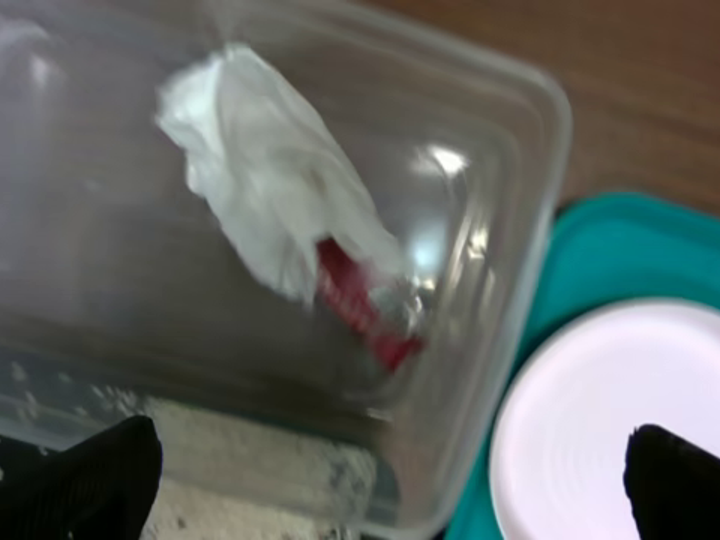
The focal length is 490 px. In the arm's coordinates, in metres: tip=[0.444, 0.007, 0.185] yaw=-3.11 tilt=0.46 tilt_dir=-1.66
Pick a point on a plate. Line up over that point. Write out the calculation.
Plate: pixel (656, 362)
Where the gripper would land: (374, 333)
Gap right in the picture ~ 0.167 m
Gap up in the picture ~ -0.017 m
Picture right, in the arm's axes = (cos(yaw), sin(yaw)) = (cos(-3.11), sin(-3.11)) = (-1.000, -0.032)
Picture up, in the arm's axes = (-sin(yaw), cos(yaw)) = (0.032, -1.000)
Move = gap right * picture right + gap up * picture up = 0.167 * (-1.000, -0.032) + (-0.017) * (0.032, -1.000) = (-0.168, 0.012) m
Target = tip + move = (0.444, 0.007) + (-0.168, 0.012) = (0.276, 0.019) m
Distance to move = sqrt((-0.168)**2 + 0.012**2) = 0.168 m
Lined up before the move (within 0.02 m)? 0.168 >= 0.02, so no
